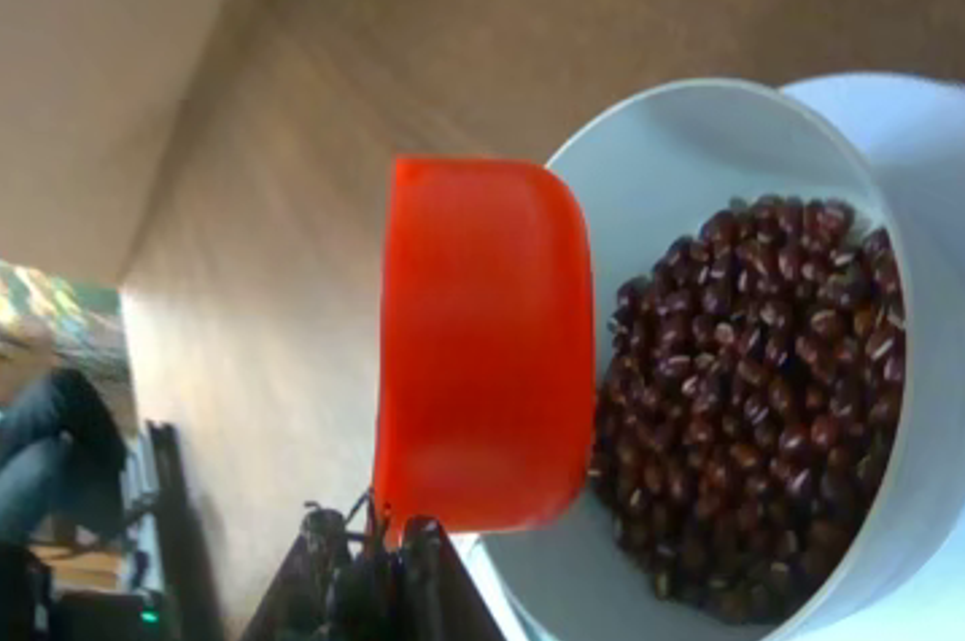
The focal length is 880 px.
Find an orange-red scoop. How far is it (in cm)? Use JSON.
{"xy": [489, 294], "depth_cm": 10.9}
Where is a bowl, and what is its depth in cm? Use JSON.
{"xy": [704, 144], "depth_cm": 20.0}
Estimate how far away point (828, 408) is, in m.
0.180
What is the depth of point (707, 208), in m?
0.221
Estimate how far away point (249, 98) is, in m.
0.763
